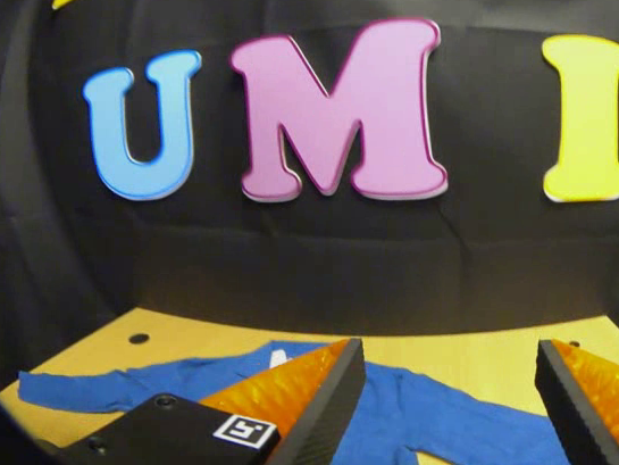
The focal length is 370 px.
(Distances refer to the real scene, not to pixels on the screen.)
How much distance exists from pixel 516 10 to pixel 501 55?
0.299 ft

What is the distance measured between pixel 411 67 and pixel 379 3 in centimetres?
13.2

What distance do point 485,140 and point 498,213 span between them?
13.3 centimetres

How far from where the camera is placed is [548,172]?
447 mm

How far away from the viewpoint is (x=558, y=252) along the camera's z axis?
0.496 meters

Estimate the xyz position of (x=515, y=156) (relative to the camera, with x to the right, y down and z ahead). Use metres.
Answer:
(0.299, -0.126, 0.457)

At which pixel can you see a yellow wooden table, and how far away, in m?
(499,362), 0.517 m

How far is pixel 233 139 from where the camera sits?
1.963ft

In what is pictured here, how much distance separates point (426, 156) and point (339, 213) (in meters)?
0.176

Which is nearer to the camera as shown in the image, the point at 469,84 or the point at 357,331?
the point at 469,84

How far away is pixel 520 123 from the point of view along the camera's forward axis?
435 millimetres

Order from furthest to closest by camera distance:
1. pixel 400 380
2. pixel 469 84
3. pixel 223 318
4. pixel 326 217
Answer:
pixel 223 318 > pixel 326 217 > pixel 400 380 > pixel 469 84

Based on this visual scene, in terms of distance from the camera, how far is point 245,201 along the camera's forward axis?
0.636 meters

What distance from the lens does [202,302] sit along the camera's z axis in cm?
79.2

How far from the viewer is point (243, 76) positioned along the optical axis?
0.550 m

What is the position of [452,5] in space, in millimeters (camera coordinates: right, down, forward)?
(183, -382, 404)

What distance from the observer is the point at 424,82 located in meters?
0.459

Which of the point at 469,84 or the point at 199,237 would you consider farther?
the point at 199,237
